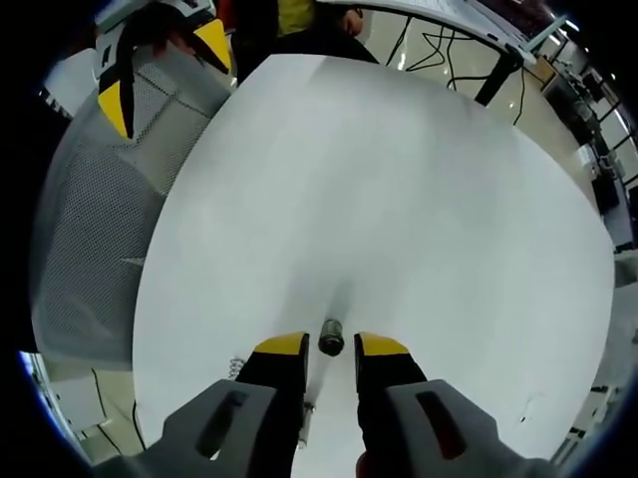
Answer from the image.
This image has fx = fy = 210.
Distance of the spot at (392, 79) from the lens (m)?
0.234 meters
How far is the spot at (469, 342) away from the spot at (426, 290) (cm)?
8.0 centimeters
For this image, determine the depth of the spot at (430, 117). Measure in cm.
21.7 centimeters
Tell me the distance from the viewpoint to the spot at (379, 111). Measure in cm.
21.7 centimeters
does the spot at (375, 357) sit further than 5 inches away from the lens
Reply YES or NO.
NO
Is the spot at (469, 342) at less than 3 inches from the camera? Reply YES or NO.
NO
